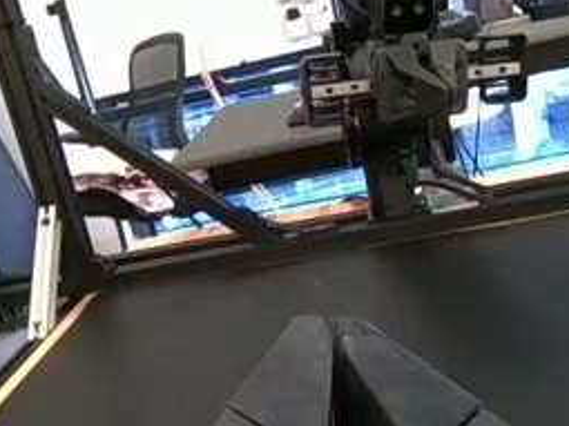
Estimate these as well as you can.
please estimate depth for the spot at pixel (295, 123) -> 44.9 inches
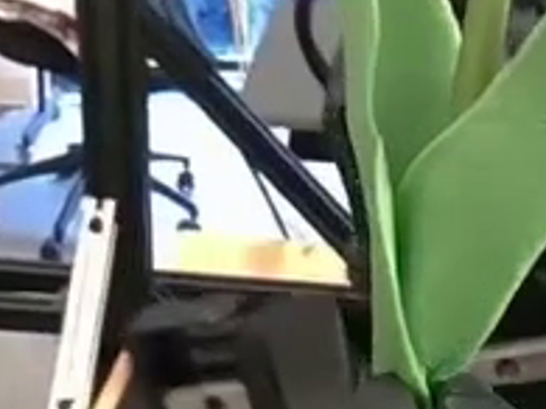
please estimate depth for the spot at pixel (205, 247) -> 30.1 inches
